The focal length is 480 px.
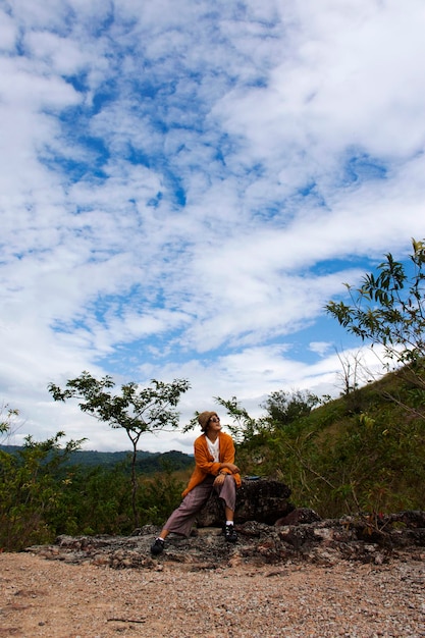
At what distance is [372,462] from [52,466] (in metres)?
5.43

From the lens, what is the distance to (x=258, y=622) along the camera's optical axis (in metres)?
3.69

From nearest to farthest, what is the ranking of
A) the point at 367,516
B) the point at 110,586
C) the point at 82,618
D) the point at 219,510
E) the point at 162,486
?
1. the point at 82,618
2. the point at 110,586
3. the point at 367,516
4. the point at 219,510
5. the point at 162,486

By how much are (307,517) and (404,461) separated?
6.33 ft

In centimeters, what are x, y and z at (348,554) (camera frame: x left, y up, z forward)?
(-148, -258, 529)

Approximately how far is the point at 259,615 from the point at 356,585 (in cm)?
110

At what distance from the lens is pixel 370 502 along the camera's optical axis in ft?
18.3

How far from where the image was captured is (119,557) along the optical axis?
557cm

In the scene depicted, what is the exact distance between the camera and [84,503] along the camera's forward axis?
888 cm

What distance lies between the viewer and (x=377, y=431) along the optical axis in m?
7.23

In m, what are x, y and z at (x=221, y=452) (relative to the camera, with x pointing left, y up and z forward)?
(-0.12, -1.81, 6.57)

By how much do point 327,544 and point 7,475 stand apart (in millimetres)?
4820

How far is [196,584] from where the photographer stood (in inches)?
186

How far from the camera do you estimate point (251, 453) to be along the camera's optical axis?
856 centimetres

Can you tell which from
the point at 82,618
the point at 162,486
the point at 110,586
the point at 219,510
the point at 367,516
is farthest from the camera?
the point at 162,486

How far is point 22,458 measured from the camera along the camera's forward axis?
7777 mm

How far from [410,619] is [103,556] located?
3523 millimetres

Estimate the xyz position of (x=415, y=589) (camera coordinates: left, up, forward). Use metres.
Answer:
(-1.75, -2.33, 4.17)

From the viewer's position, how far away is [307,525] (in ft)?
19.4

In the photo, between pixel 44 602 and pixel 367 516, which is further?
pixel 367 516

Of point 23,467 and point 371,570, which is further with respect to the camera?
point 23,467

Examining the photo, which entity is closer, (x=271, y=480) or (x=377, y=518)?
(x=377, y=518)

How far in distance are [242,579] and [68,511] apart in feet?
15.9
